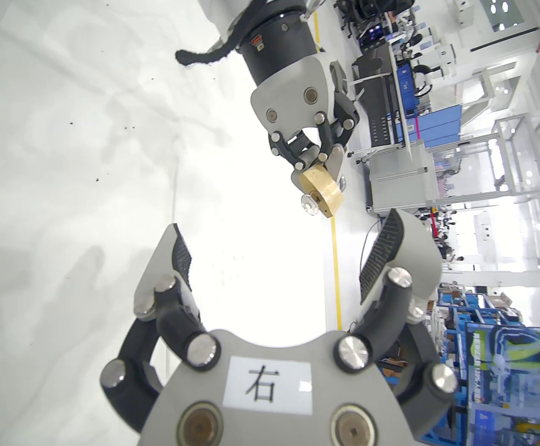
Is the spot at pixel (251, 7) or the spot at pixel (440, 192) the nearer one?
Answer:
the spot at pixel (251, 7)
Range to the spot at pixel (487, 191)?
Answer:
81.7 inches
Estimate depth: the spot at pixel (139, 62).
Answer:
10.1 inches
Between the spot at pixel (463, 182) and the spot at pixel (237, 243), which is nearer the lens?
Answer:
the spot at pixel (237, 243)
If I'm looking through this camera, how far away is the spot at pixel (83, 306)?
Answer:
8.0 inches
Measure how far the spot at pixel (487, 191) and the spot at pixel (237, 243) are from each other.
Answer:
120.0 inches
